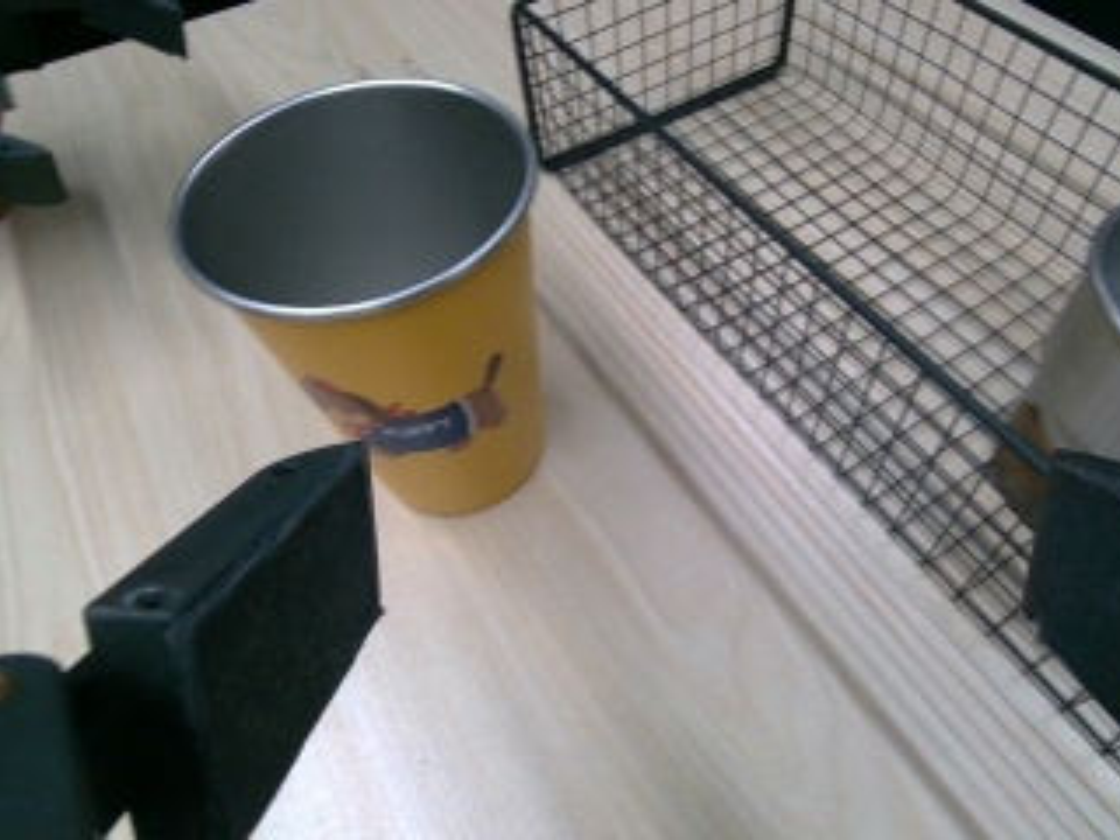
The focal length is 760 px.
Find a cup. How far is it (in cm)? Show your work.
Location: (351, 204)
Edges: (269, 108), (541, 400)
Size in pixels = sqrt((541 - 269)**2 + (400 - 108)**2) = 399 px
Real size ~ 10.7 cm
Depth = focal length * real size / size in pixels = 760 * 10.7 / 399 = 20.4 cm
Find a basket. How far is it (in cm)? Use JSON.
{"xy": [852, 166], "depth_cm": 34.6}
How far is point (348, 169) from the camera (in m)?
0.216
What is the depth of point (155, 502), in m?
0.262
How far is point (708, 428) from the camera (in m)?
0.269
